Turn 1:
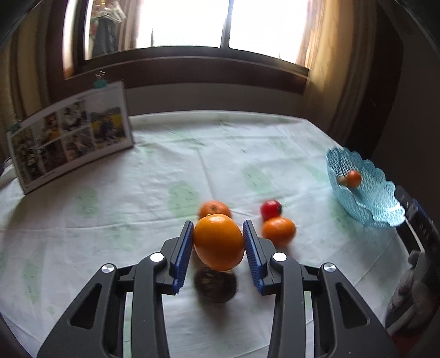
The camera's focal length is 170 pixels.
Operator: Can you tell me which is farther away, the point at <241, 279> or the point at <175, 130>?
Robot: point at <175, 130>
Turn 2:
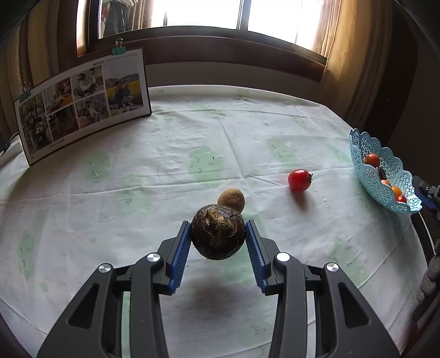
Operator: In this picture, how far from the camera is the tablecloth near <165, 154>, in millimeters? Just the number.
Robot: 219
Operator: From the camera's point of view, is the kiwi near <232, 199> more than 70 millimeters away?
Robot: yes
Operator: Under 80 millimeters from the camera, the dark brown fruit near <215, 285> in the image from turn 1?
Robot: no
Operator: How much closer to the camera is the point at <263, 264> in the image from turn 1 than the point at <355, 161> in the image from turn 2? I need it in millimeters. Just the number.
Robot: 144
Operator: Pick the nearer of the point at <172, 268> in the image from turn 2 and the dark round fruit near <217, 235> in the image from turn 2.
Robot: point at <172, 268> in the image from turn 2
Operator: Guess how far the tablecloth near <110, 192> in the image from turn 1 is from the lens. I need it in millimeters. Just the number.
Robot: 221
